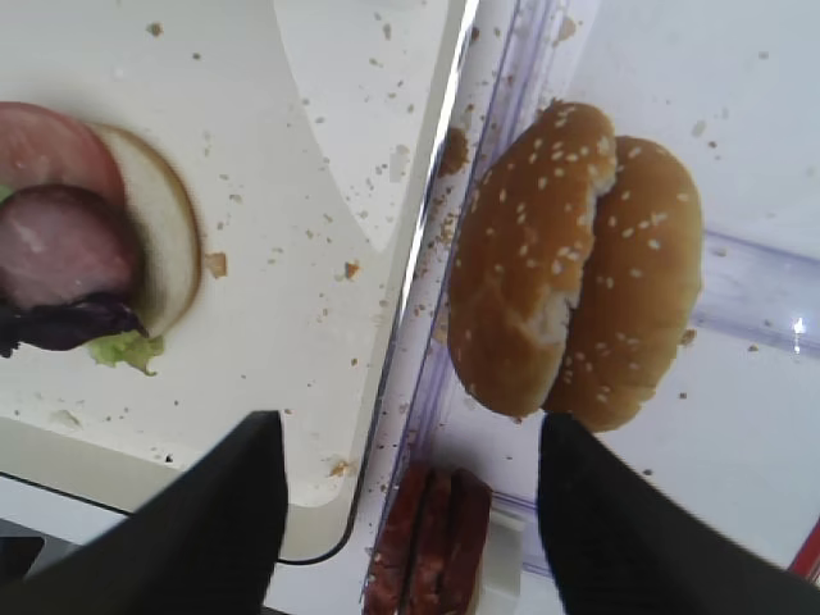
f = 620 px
How big a vertical shift, in the tool frame, aims the gripper at the pale bottom bun at (158, 204)? Tell me briefly. Nudge it 1.7 cm up.
Check whether the pale bottom bun at (158, 204) lies right of the TCP. Return a boolean. False
If the jaws kept going straight ahead, would they pass within 2 cm of the plain sesame bun at (525, 237)? Return a boolean. False
How far forward, along the gripper's axis, is the plain sesame bun at (525, 237) from the tips of the jaws? Tell me briefly. The plain sesame bun at (525, 237) is 4.0 cm ahead.
